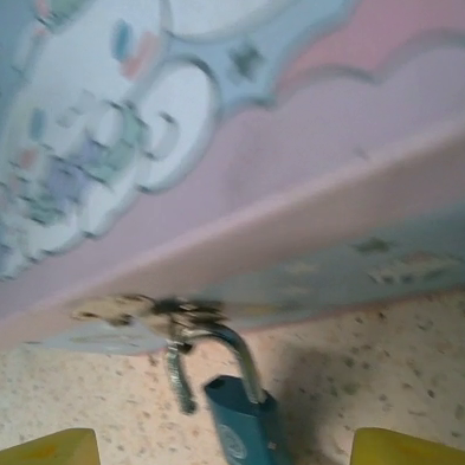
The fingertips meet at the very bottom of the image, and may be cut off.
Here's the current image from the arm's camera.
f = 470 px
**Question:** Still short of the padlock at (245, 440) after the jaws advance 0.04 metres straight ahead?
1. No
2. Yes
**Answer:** 1. No

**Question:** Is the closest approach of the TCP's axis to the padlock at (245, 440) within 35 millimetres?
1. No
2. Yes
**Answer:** 2. Yes

